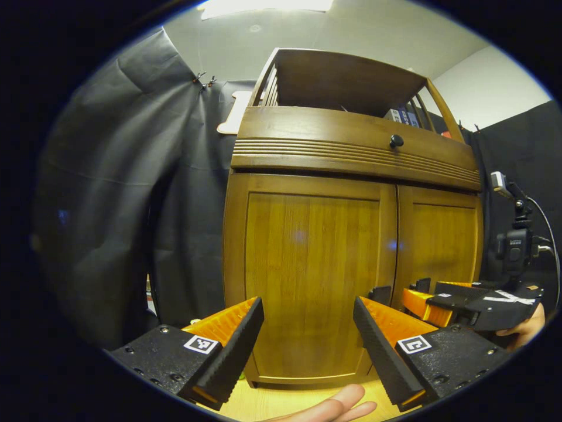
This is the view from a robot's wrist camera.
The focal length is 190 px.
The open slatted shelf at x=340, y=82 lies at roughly 49.4 cm from the camera.
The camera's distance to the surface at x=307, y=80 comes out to 51.4 cm.
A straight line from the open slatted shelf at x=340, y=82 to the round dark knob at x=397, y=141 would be 46.6 cm long.
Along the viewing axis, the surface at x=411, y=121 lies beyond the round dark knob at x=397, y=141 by 21.0 cm.
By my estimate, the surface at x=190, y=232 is 56.5 cm from the camera.
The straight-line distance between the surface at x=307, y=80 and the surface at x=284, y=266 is 68.1 cm.
